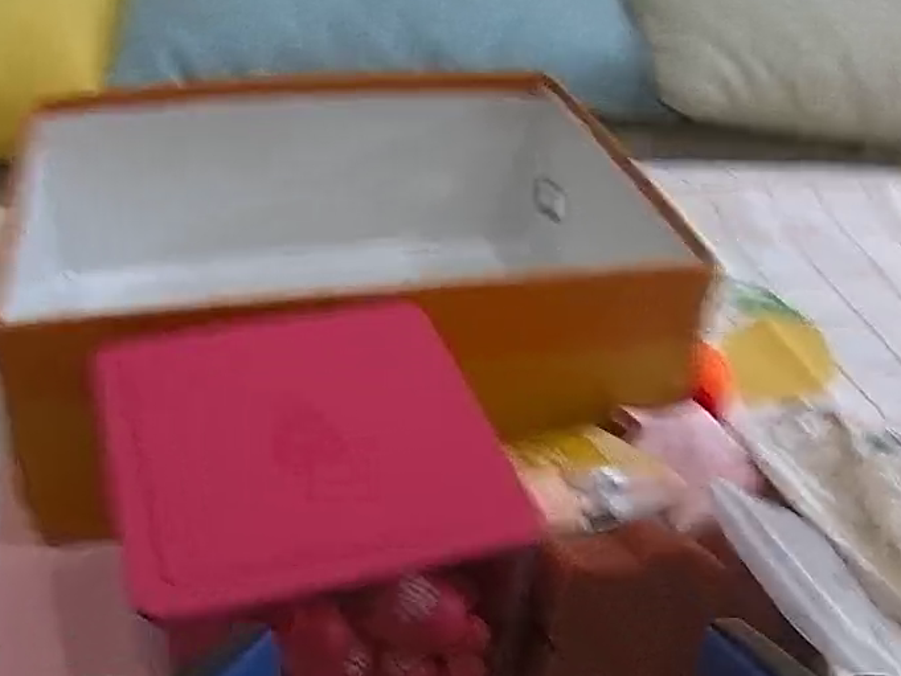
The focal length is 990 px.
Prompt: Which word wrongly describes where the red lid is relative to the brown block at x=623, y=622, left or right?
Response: right

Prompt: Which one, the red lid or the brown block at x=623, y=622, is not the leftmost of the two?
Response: the brown block

